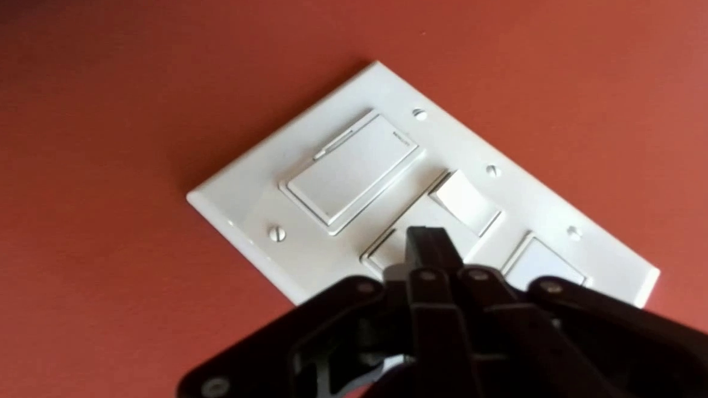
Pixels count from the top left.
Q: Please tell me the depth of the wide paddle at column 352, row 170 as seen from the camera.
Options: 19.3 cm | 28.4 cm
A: 19.3 cm
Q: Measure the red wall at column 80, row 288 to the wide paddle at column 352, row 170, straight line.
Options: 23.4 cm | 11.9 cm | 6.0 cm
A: 11.9 cm
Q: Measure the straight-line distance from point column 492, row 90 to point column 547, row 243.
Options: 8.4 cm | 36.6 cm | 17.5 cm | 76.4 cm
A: 8.4 cm
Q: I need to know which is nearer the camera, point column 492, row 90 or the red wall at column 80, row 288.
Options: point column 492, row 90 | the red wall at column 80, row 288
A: the red wall at column 80, row 288
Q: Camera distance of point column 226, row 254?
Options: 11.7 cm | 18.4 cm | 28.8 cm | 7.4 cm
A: 18.4 cm
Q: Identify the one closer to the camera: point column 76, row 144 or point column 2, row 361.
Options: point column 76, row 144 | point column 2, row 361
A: point column 2, row 361
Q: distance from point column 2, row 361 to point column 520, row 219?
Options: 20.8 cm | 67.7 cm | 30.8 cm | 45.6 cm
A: 20.8 cm
